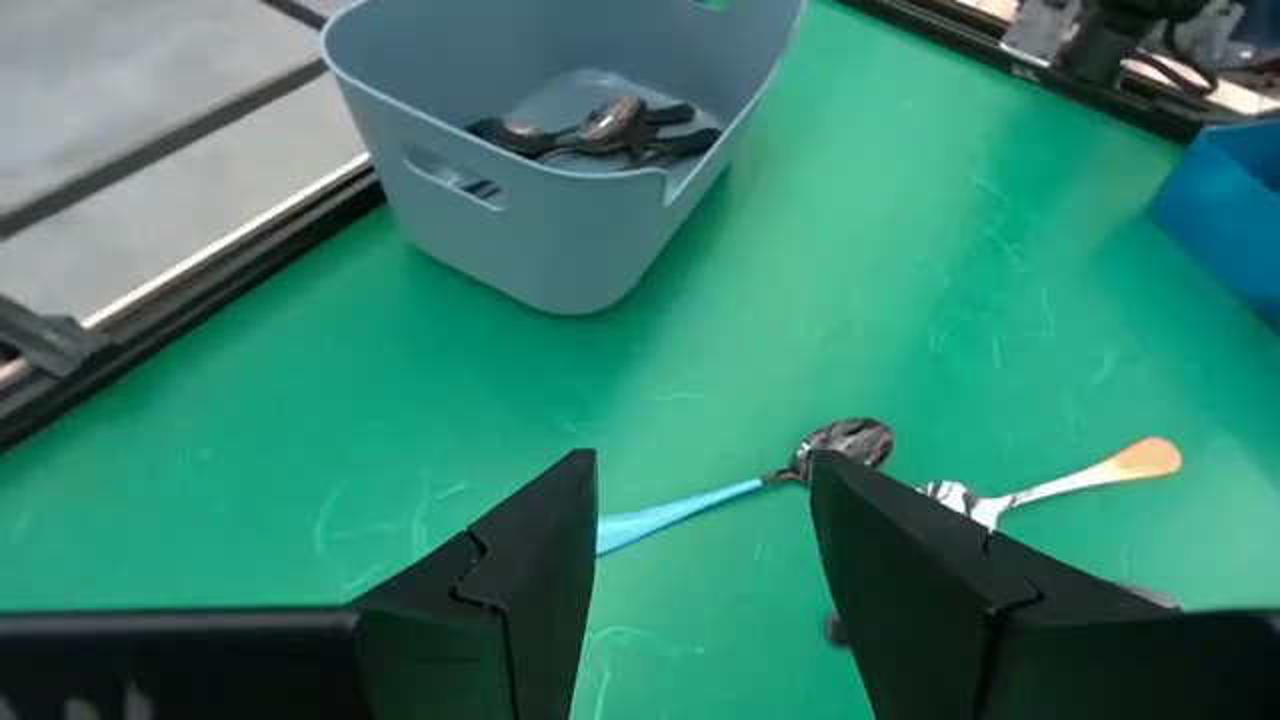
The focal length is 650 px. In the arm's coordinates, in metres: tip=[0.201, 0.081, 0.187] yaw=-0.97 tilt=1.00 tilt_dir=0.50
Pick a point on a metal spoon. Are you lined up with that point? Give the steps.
Metal spoon: pixel (1149, 461)
Where the gripper would land if lowered straight down: (603, 693)
Error right in the image ≈ 0.309 m
Error up in the image ≈ 0.128 m
Image right, in the arm's axes = (cos(yaw), sin(yaw)) = (cos(-0.97), sin(-0.97)) = (0.565, -0.825)
Image up, in the arm's axes = (-sin(yaw), cos(yaw)) = (0.825, 0.565)
Move = error right * image right + error up * image up = 0.309 * (0.565, -0.825) + 0.128 * (0.825, 0.565) = (0.280, -0.183) m
New position = tip + move = (0.201, 0.081) + (0.280, -0.183) = (0.481, -0.102) m
Distance to move = sqrt(0.280^2 + (-0.183)^2) = 0.334 m
Lined up (within 0.02 m)? 0.334 >= 0.02, so no
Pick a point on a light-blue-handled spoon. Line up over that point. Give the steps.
Light-blue-handled spoon: pixel (861, 439)
Where the gripper would land if lowered straight down: (603, 693)
Error right in the image ≈ 0.131 m
Error up in the image ≈ 0.124 m
Image right, in the arm's axes = (cos(yaw), sin(yaw)) = (cos(-0.97), sin(-0.97)) = (0.565, -0.825)
Image up, in the arm's axes = (-sin(yaw), cos(yaw)) = (0.825, 0.565)
Move = error right * image right + error up * image up = 0.131 * (0.565, -0.825) + 0.124 * (0.825, 0.565) = (0.176, -0.038) m
New position = tip + move = (0.201, 0.081) + (0.176, -0.038) = (0.377, 0.043) m
Distance to move = sqrt(0.176^2 + (-0.038)^2) = 0.180 m
Lined up to begin with (within 0.02 m)? 0.180 >= 0.02, so no
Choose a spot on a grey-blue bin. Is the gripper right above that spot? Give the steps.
Grey-blue bin: pixel (443, 63)
Where the gripper would land if lowered straight down: (603, 693)
Error right in the image ≈ -0.116 m
Error up in the image ≈ 0.331 m
Image right, in the arm's axes = (cos(yaw), sin(yaw)) = (cos(-0.97), sin(-0.97)) = (0.565, -0.825)
Image up, in the arm's axes = (-sin(yaw), cos(yaw)) = (0.825, 0.565)
Move = error right * image right + error up * image up = -0.116 * (0.565, -0.825) + 0.331 * (0.825, 0.565) = (0.208, 0.283) m
New position = tip + move = (0.201, 0.081) + (0.208, 0.283) = (0.409, 0.364) m
Distance to move = sqrt(0.208^2 + 0.283^2) = 0.351 m
Lined up (within 0.02 m)? 0.351 >= 0.02, so no
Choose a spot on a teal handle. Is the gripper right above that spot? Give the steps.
Teal handle: pixel (629, 527)
Where the gripper would land if lowered straight down: (603, 693)
Error right in the image ≈ 0.008 m
Error up in the image ≈ 0.071 m
Image right, in the arm's axes = (cos(yaw), sin(yaw)) = (cos(-0.97), sin(-0.97)) = (0.565, -0.825)
Image up, in the arm's axes = (-sin(yaw), cos(yaw)) = (0.825, 0.565)
Move = error right * image right + error up * image up = 0.008 * (0.565, -0.825) + 0.071 * (0.825, 0.565) = (0.063, 0.034) m
New position = tip + move = (0.201, 0.081) + (0.063, 0.034) = (0.264, 0.115) m
Distance to move = sqrt(0.063^2 + 0.034^2) = 0.072 m
Lined up (within 0.02 m)? 0.072 >= 0.02, so no
